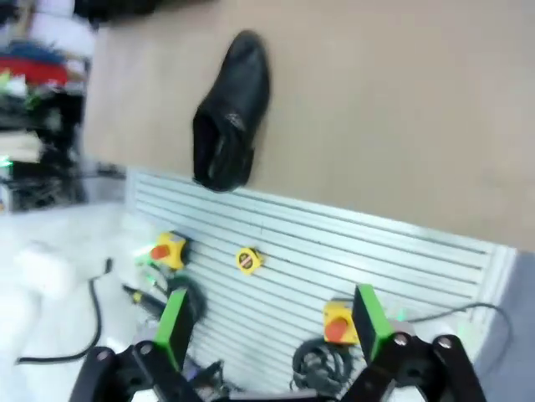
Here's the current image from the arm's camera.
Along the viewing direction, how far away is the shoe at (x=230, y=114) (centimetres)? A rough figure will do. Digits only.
44

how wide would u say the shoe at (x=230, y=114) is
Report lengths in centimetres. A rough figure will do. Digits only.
10

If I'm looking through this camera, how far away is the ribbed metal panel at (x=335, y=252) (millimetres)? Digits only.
607

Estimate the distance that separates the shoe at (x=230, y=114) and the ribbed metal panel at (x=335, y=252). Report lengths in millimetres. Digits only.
346

